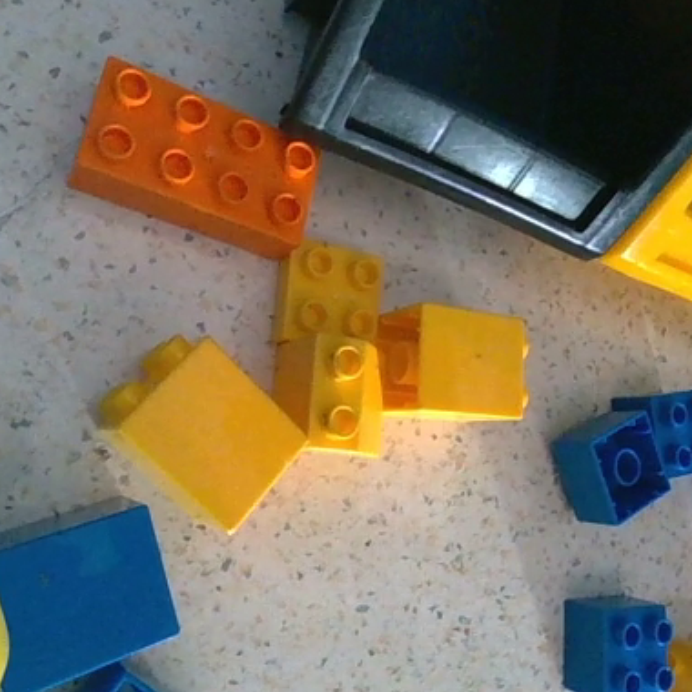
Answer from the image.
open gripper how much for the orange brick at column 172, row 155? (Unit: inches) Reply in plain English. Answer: About 1.4in.
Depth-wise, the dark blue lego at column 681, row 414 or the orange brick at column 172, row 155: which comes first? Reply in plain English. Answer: The orange brick sits closer.
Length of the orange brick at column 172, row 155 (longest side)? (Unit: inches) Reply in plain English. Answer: Somewhere around 2.5in.
